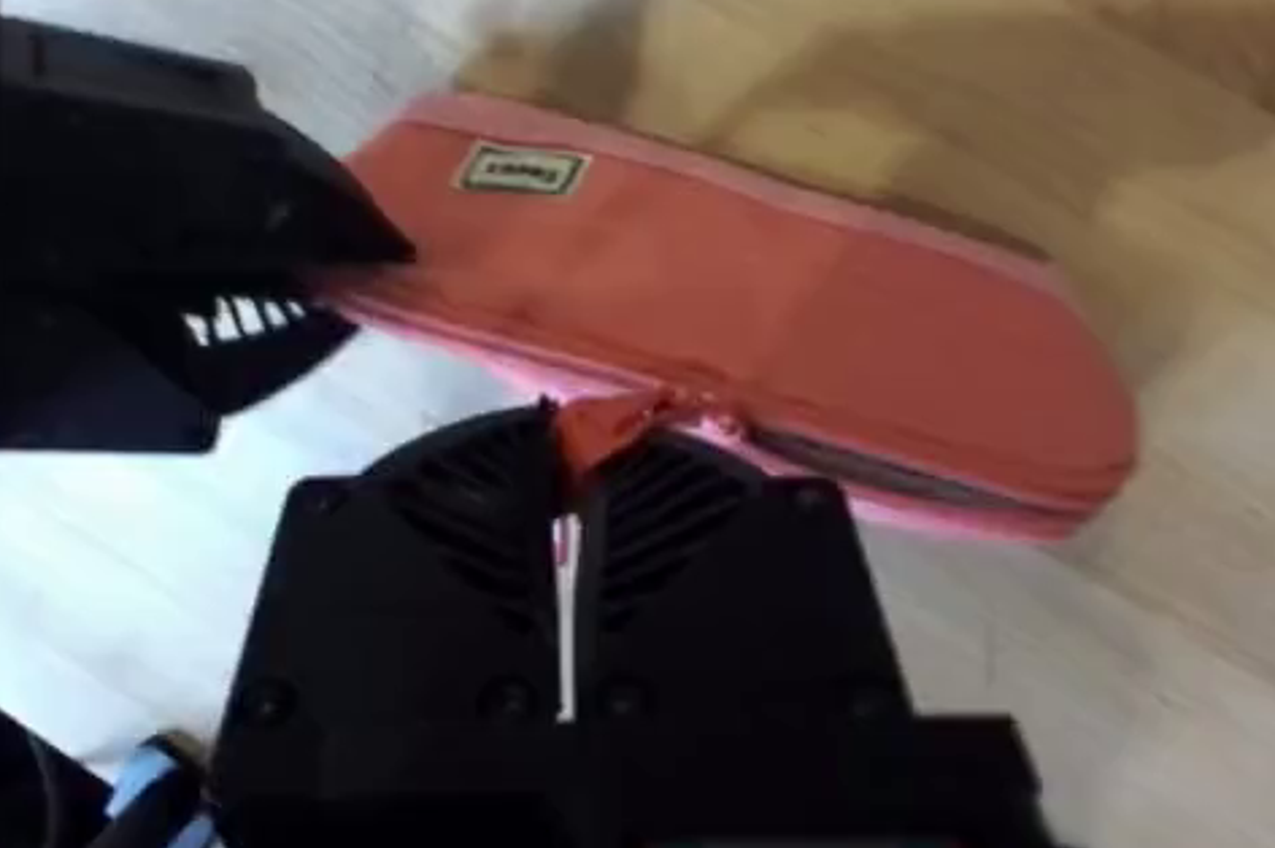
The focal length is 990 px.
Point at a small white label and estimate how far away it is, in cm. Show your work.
Location: (506, 166)
Opposite edges: (463, 165), (585, 171)
Size in pixels = √((585 − 463)² + (171 − 165)²) = 122 px
Actual size ≈ 3.5 cm
Distance = focal length × actual size / size in pixels = 990 × 3.5 / 122 = 28.4 cm
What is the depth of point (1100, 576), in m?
0.311
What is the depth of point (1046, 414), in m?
0.229
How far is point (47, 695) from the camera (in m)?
0.434
